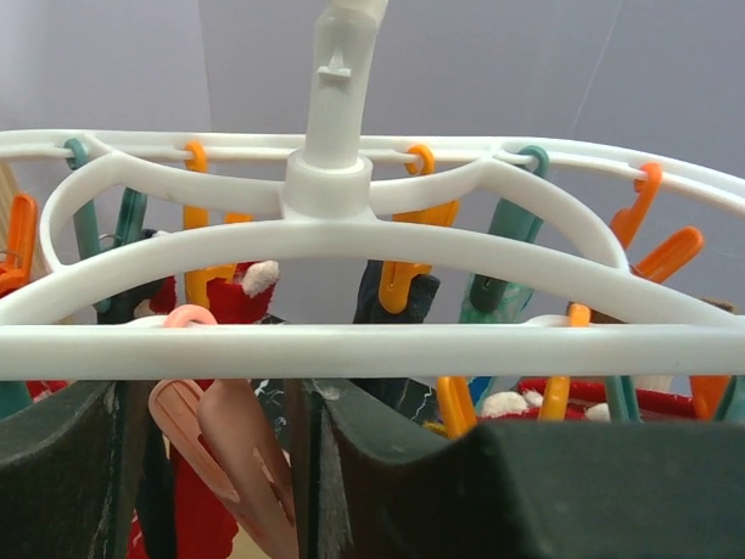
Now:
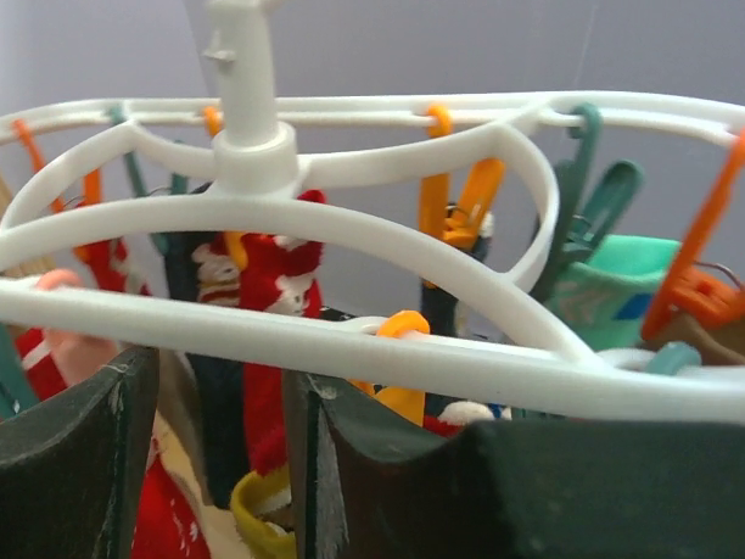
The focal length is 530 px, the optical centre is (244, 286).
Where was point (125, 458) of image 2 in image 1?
on the gripper
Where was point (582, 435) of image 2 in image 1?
on the gripper
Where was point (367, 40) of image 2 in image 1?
[375, 76]
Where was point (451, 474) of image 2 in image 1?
on the gripper
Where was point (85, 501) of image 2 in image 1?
on the gripper
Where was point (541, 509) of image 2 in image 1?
on the gripper
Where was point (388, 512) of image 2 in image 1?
on the gripper
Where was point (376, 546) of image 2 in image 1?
on the gripper
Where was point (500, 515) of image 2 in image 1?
on the gripper
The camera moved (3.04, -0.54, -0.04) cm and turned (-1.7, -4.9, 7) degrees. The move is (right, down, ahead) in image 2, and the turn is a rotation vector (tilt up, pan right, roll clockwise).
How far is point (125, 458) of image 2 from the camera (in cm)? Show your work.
Match in image 1: it moves with the camera, so can't triangulate
Depth by eye ≈ 10.9 cm
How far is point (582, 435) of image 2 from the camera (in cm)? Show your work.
Match in image 1: it moves with the camera, so can't triangulate
Depth by eye ≈ 3.4 cm
